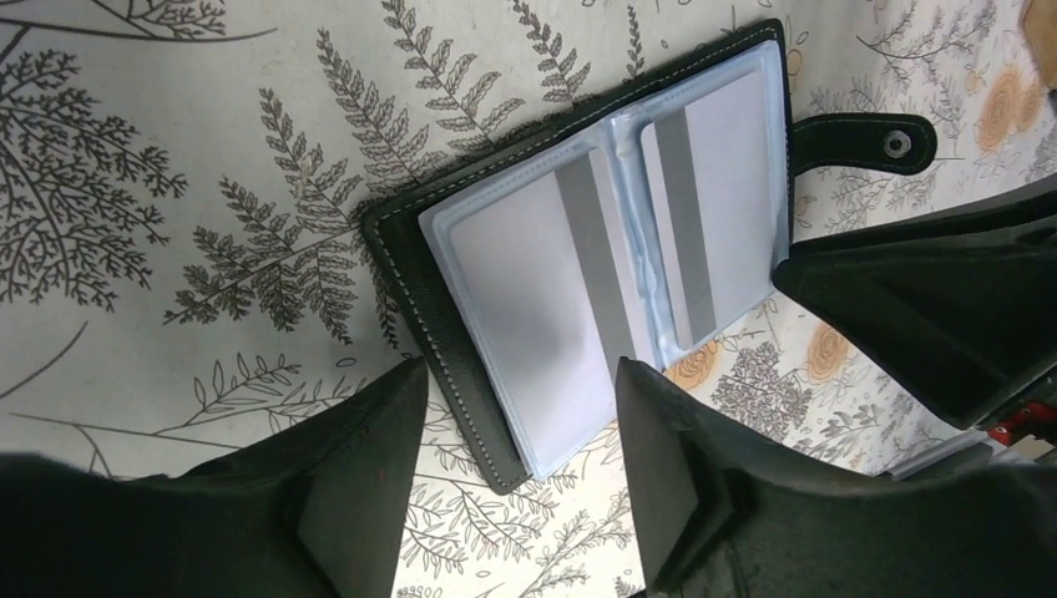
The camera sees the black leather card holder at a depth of 19.0 centimetres.
